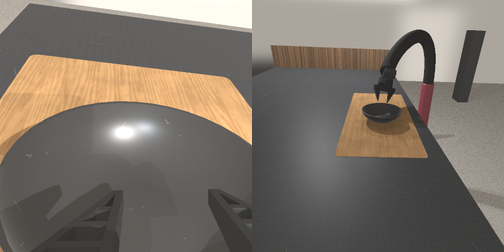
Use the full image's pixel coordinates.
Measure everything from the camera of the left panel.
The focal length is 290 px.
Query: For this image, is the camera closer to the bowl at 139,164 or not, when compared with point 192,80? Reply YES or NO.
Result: YES
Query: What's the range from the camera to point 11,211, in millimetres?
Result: Around 150 millimetres.
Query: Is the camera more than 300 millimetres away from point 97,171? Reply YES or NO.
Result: NO
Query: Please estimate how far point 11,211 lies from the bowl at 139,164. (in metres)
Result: ~0.107 metres
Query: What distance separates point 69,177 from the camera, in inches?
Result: Point 69,177 sits about 8.1 inches away.
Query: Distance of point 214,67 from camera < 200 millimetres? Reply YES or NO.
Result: NO
